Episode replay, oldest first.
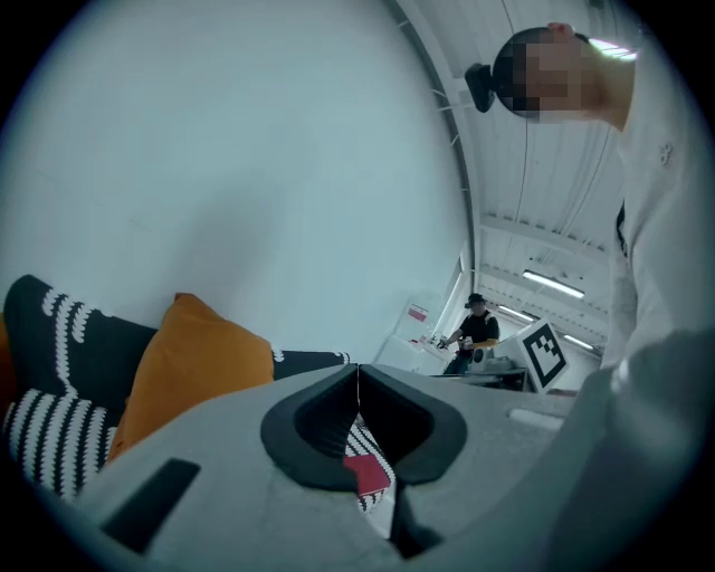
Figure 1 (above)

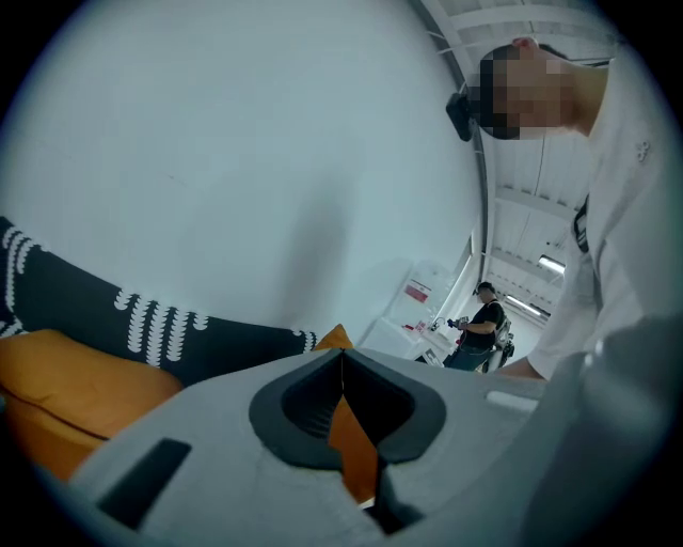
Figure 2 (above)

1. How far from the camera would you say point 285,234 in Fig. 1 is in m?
Roughly 0.59 meters.
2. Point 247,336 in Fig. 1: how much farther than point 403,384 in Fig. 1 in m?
Point 247,336 in Fig. 1 sits 0.42 meters further back.
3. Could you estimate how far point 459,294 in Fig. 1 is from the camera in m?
Maybe 4.20 meters.
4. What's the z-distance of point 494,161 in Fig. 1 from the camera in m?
I'd say 1.33 meters.
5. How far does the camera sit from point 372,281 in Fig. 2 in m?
0.95 meters.
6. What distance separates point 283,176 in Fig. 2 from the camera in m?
Depth: 0.46 meters.
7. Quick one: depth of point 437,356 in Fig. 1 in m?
2.04 meters.
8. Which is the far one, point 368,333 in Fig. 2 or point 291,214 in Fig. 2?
My answer is point 368,333 in Fig. 2.
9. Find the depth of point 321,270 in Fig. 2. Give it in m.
That's 0.70 meters.
